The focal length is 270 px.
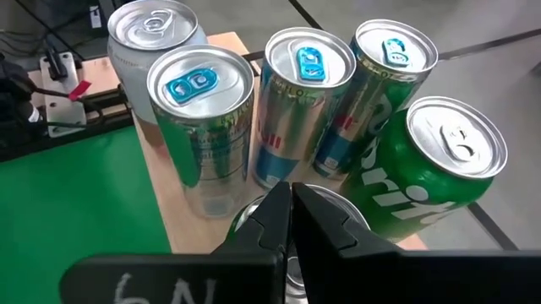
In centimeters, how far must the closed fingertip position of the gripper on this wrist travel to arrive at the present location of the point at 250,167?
14.2

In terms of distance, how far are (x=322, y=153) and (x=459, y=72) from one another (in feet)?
7.277

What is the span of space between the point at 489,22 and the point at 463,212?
1.993 m

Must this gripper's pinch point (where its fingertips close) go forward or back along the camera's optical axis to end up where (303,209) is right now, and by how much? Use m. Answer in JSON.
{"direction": "back", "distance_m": 0.025}

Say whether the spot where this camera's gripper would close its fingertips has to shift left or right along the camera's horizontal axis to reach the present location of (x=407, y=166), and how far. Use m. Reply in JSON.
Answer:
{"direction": "right", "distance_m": 0.062}

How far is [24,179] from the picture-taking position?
1.233 ft

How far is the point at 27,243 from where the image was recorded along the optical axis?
13.12 inches

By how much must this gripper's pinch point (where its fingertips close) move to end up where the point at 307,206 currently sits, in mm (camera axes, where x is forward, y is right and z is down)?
(-27, 1, -1)

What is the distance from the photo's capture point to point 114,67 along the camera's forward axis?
6.87 inches

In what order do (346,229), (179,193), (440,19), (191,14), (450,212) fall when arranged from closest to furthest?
(346,229), (450,212), (191,14), (179,193), (440,19)

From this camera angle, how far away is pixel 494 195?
4.632ft

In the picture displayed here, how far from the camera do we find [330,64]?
0.501 feet

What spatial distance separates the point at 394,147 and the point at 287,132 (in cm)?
6.2

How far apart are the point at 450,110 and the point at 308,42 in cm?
8.9

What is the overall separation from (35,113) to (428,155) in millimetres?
482

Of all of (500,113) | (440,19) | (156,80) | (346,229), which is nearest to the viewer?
(346,229)

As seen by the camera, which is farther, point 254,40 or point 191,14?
point 254,40

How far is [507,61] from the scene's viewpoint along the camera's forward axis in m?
2.069

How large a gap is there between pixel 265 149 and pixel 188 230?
0.093 m

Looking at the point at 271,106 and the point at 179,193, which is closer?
the point at 271,106

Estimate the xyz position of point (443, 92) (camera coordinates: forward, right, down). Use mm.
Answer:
(1808, 1155, -377)

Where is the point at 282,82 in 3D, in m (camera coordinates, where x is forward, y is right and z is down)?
(0.144, 0.007, -0.035)

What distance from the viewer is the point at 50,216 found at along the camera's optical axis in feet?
1.159

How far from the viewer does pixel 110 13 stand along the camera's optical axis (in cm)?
127.4

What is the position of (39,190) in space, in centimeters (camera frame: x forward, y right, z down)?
(37.0, -31.2, 5.6)

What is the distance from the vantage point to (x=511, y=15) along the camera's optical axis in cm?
245.1
